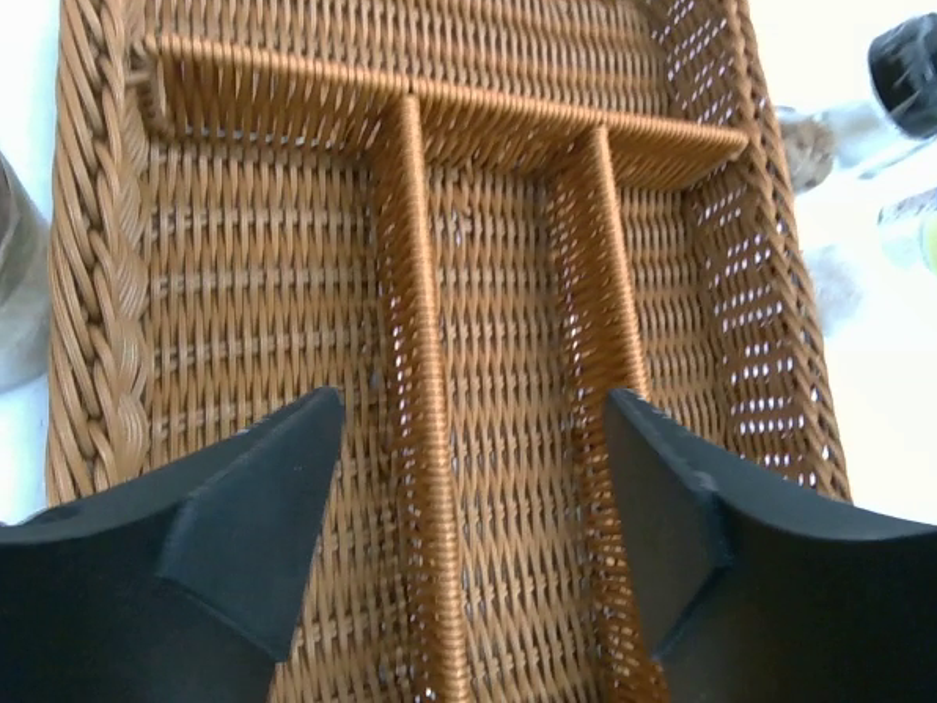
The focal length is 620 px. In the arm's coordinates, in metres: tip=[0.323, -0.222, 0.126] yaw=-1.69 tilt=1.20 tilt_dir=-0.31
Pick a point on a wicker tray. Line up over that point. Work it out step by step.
Wicker tray: at (472, 192)
Going straight down, the gripper lands at: (363, 442)
Offset right in the image ≈ 0.043 m
Offset up in the image ≈ 0.115 m
Image right, in the arm's axes = (cos(yaw), sin(yaw)) = (cos(-1.69), sin(-1.69)) = (-0.119, -0.993)
Image up, in the arm's axes = (-sin(yaw), cos(yaw)) = (0.993, -0.119)
Move = offset right × image right + offset up × image up = 0.043 × (-0.119, -0.993) + 0.115 × (0.993, -0.119) = (0.109, -0.056) m
New position = tip + move = (0.323, -0.222) + (0.109, -0.056) = (0.432, -0.278) m
Distance to move = √(0.109² + (-0.056)²) = 0.123 m
Lined up before moving (within 0.02 m)? 0.123 ≥ 0.02, so no
